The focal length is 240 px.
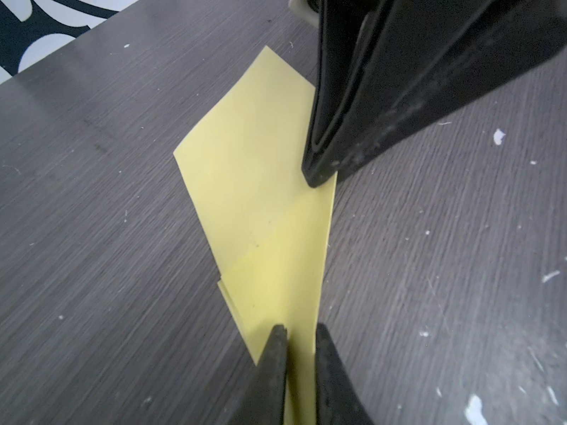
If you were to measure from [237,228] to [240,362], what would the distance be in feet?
0.206

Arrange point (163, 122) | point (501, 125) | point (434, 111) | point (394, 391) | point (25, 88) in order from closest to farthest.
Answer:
point (434, 111), point (394, 391), point (501, 125), point (163, 122), point (25, 88)

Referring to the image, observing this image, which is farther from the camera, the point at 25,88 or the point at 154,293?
the point at 25,88

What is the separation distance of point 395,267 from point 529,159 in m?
0.100

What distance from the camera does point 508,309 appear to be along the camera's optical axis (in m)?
0.096

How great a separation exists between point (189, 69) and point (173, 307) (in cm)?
21.5

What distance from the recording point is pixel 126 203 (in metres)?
0.166

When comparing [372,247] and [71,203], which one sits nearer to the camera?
[372,247]

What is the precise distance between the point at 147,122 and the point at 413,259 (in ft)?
0.733

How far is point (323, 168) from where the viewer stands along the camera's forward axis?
3.77 inches

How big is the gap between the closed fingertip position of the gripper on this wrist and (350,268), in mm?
42

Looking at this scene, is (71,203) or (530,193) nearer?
(530,193)

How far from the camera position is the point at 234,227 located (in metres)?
0.141

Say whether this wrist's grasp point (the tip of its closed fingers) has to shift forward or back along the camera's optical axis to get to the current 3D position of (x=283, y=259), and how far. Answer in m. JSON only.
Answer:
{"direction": "forward", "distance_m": 0.030}

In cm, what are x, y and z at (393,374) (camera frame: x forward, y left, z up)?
(9.5, -4.4, -6.0)

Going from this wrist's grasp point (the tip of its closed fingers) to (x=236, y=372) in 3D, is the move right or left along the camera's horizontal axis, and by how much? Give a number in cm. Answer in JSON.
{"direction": "left", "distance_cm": 2.4}

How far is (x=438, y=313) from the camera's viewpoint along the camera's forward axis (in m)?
0.101

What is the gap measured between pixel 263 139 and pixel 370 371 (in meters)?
0.140

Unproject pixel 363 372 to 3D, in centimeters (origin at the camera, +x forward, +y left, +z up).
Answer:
(9.7, -3.3, -6.1)

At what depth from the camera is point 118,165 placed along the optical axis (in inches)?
7.36

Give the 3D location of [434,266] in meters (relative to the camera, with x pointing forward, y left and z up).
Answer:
(0.110, -0.072, -0.024)

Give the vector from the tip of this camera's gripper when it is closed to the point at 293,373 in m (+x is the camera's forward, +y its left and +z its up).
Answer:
(0.004, 0.000, -0.014)

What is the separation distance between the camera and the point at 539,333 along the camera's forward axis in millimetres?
91

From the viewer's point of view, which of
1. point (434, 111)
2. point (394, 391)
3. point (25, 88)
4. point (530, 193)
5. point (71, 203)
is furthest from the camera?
point (25, 88)

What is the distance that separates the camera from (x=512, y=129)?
136mm

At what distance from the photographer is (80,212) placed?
0.170 meters

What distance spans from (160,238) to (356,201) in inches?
4.64
